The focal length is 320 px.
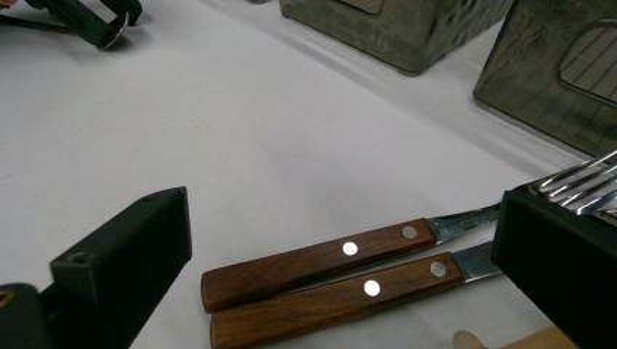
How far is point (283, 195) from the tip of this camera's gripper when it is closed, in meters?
0.052

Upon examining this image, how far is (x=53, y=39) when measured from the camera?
0.918 ft

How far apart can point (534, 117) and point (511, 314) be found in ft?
0.371

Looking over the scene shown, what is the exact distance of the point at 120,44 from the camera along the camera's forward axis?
10.57 inches

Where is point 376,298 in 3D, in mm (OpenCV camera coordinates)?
(25, 46, 117)

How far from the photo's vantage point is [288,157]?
17.5 cm

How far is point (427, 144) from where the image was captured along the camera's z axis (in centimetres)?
17.6

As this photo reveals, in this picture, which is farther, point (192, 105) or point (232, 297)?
point (192, 105)

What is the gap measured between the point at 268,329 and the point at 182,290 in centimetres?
4.4

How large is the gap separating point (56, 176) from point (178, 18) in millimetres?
191

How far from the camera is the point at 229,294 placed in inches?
4.67

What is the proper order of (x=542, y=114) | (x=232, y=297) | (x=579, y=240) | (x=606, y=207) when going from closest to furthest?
(x=579, y=240) < (x=232, y=297) < (x=606, y=207) < (x=542, y=114)

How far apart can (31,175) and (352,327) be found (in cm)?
19.2

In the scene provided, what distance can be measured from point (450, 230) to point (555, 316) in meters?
0.066

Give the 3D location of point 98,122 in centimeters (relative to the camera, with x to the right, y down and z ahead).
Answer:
(-13.6, -3.3, 20.3)

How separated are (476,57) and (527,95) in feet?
0.230

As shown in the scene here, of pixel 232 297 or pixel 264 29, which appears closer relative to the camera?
pixel 232 297

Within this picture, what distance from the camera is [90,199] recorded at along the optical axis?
164 millimetres

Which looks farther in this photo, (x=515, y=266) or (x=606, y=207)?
(x=606, y=207)

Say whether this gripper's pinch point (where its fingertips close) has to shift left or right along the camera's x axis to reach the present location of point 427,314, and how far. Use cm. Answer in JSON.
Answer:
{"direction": "right", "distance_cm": 3.7}

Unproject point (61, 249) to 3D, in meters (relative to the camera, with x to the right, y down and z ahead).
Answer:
(-0.115, 0.035, 0.146)

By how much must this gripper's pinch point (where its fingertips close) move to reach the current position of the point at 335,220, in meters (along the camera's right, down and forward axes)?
(0.004, 0.015, 0.036)

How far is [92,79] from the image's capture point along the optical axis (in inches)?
9.31

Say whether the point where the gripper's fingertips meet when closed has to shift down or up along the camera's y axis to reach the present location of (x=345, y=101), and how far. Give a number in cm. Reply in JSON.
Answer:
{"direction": "up", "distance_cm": 5.4}

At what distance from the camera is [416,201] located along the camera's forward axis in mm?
153

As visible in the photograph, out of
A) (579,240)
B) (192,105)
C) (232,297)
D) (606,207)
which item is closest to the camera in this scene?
(579,240)

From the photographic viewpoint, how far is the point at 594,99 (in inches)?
5.89
